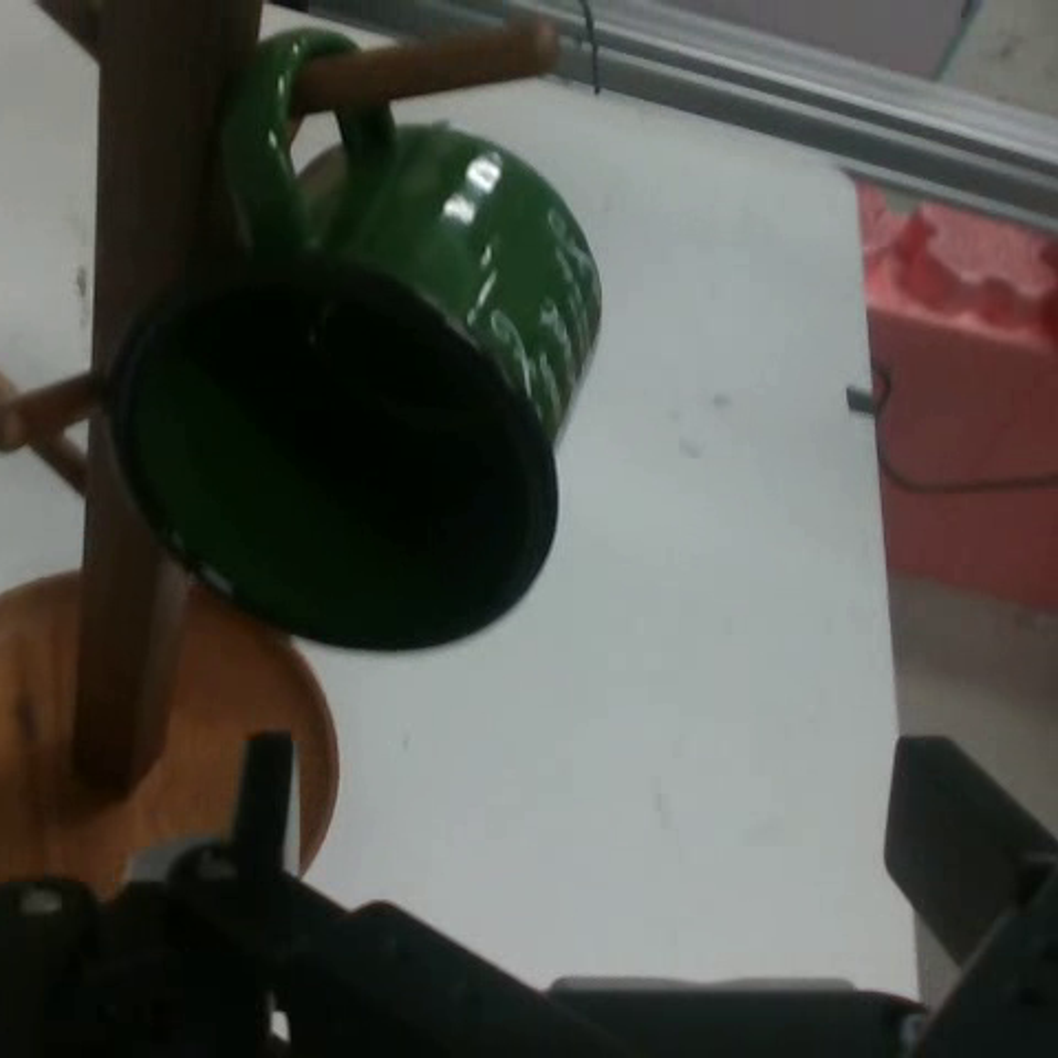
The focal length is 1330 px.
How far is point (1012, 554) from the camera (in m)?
1.424
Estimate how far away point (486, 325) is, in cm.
23.6
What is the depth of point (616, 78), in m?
1.028
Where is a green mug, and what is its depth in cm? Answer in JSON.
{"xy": [340, 413], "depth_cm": 32.4}
